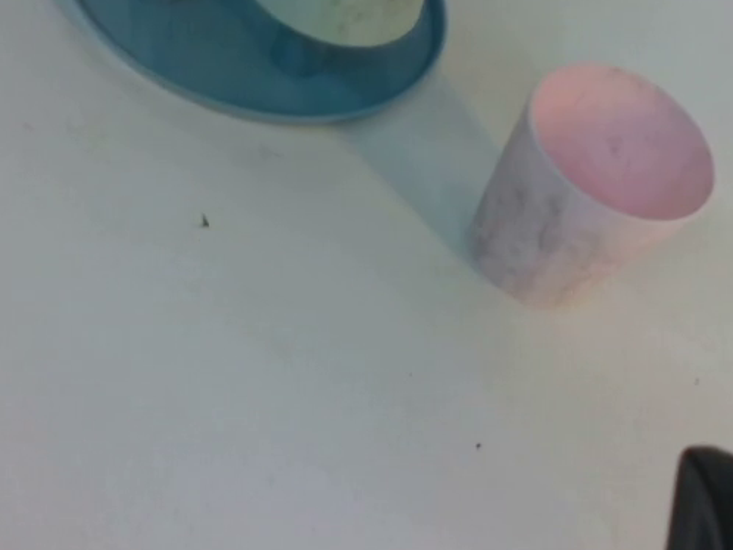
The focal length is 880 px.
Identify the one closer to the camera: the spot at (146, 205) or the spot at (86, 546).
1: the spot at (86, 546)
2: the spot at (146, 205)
1: the spot at (86, 546)
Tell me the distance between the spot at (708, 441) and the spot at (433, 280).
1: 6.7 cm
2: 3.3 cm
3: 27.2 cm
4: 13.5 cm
4: 13.5 cm
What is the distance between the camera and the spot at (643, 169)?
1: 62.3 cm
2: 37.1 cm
2: 37.1 cm
